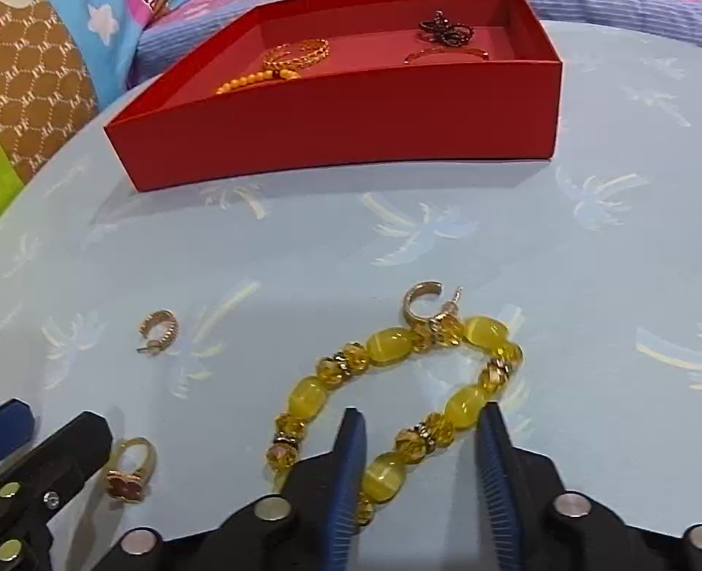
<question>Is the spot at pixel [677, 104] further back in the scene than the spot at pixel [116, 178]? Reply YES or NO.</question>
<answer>NO</answer>
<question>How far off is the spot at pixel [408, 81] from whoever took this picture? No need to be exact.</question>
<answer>18 centimetres</answer>
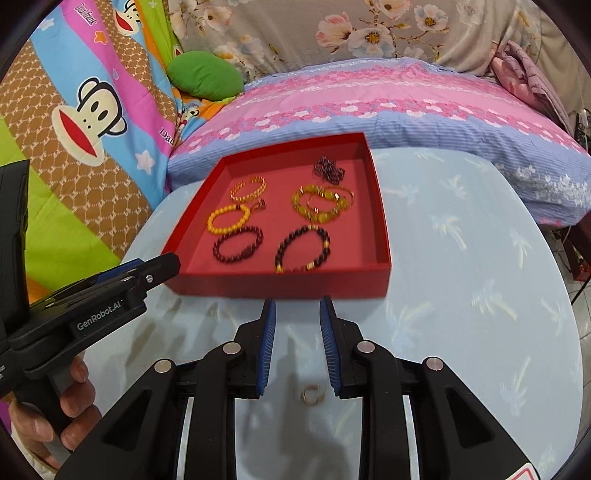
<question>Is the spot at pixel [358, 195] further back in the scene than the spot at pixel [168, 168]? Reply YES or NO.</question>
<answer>NO</answer>
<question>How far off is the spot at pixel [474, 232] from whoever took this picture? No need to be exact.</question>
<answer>20 centimetres</answer>
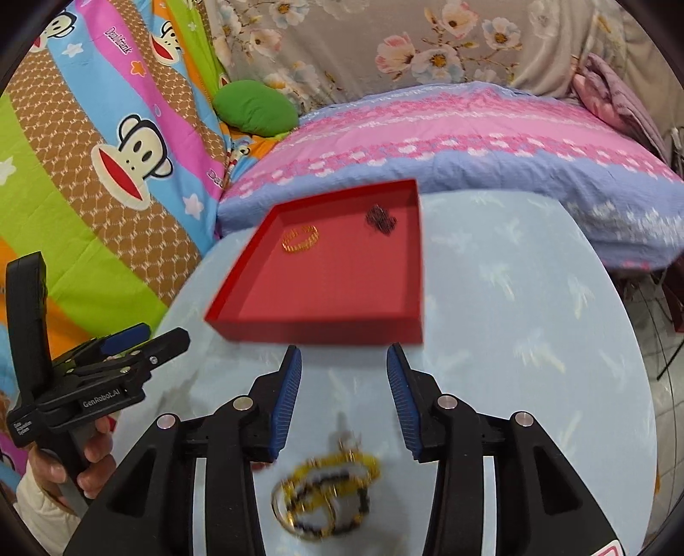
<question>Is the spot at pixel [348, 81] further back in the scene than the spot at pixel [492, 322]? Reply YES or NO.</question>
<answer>YES</answer>
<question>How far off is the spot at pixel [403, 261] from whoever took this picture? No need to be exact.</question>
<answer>31 centimetres</answer>
